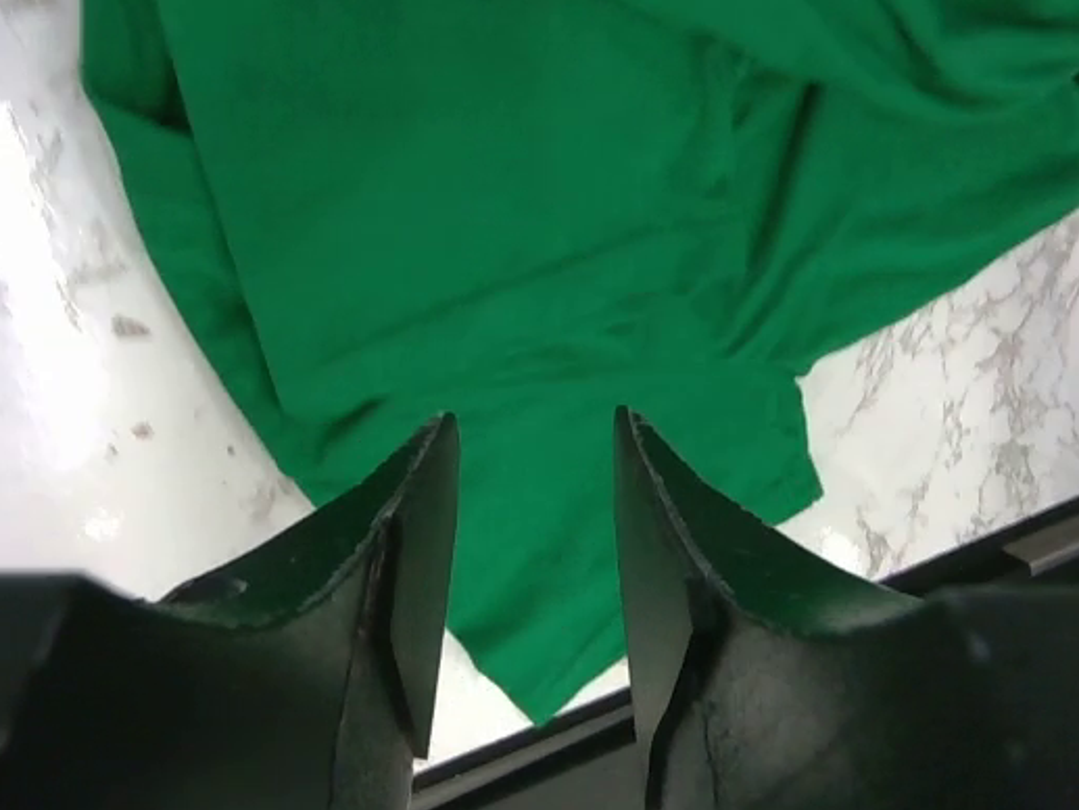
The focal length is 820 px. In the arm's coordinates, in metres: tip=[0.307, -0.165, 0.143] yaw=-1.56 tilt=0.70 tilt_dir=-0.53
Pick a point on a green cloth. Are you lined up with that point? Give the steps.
Green cloth: pixel (516, 128)
Where the gripper would land, going straight down: (378, 285)
Error right in the image: about 0.047 m
Error up in the image: about 0.048 m
Image right, in the arm's axes = (cos(yaw), sin(yaw)) = (cos(-1.56), sin(-1.56)) = (0.011, -1.000)
Image up, in the arm's axes = (-sin(yaw), cos(yaw)) = (1.000, 0.011)
Move = error right * image right + error up * image up = 0.047 * (0.011, -1.000) + 0.048 * (1.000, 0.011) = (0.049, -0.046) m
New position = tip + move = (0.307, -0.165) + (0.049, -0.046) = (0.356, -0.211) m
Length of the move = sqrt(0.049^2 + (-0.046)^2) = 0.067 m
Lined up (within 0.02 m)? 0.067 >= 0.02, so no
